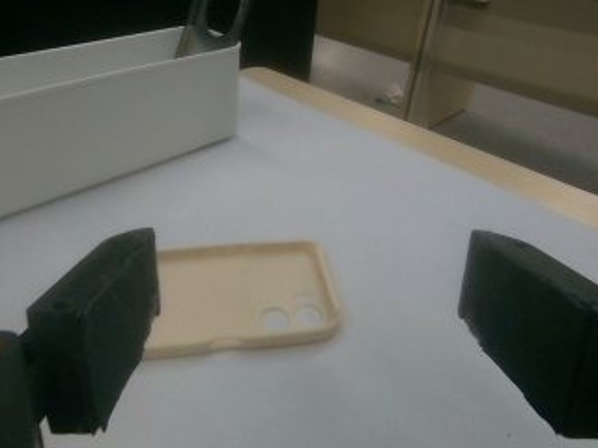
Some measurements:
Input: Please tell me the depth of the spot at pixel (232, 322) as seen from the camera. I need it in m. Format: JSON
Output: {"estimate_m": 0.24}
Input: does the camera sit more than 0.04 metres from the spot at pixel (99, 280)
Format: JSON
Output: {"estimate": true}
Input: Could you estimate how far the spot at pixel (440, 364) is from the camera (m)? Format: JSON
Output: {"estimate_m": 0.23}
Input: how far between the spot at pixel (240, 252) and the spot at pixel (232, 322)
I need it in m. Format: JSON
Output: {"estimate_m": 0.06}
